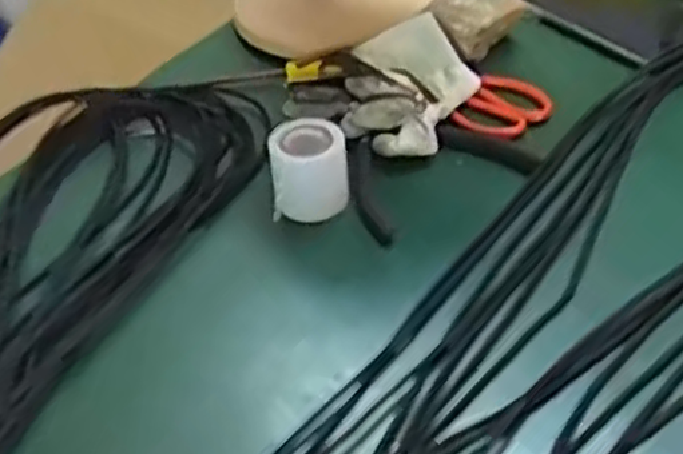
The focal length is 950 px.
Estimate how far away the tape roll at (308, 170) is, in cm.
63.5
